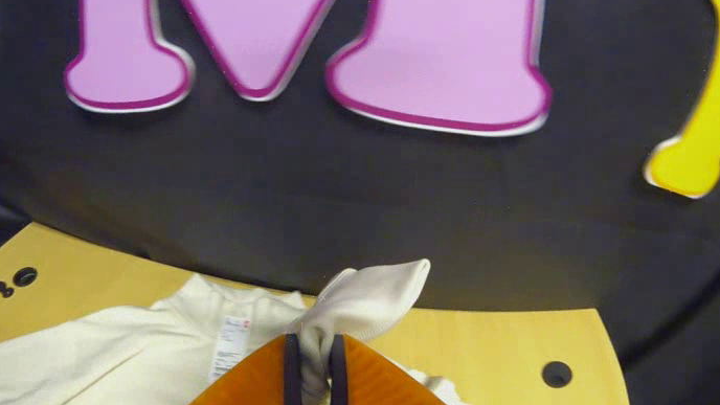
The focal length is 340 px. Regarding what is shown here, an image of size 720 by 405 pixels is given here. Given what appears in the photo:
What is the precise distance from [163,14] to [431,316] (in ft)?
1.592

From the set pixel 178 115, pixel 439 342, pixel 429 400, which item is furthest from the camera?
pixel 439 342

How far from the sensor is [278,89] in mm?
208

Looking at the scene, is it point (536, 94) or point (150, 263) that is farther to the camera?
point (150, 263)

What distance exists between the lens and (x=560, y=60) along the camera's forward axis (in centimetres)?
18.8

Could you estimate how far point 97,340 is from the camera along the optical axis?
0.283 m

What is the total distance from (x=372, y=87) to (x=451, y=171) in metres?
0.107

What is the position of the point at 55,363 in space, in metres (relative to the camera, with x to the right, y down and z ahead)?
(-0.348, 0.234, 0.229)

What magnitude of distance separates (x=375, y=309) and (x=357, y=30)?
174 millimetres

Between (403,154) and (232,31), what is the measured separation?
15.9 cm

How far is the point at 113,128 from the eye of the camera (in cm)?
23.6

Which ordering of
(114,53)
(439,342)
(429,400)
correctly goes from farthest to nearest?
(439,342), (114,53), (429,400)

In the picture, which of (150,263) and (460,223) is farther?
(150,263)

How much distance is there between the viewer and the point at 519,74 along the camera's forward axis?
195 mm

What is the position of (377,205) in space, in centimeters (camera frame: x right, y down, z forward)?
(1.6, 0.3, 30.3)

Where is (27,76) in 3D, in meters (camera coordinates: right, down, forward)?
(-0.319, -0.140, 0.181)

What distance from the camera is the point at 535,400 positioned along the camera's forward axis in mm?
314

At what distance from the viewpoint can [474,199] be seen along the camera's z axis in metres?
0.292

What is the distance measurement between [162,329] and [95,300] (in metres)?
0.136

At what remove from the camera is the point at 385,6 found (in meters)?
0.165

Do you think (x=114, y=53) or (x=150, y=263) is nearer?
(x=114, y=53)

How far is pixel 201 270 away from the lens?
43.3cm

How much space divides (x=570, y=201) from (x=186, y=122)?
36.2 centimetres
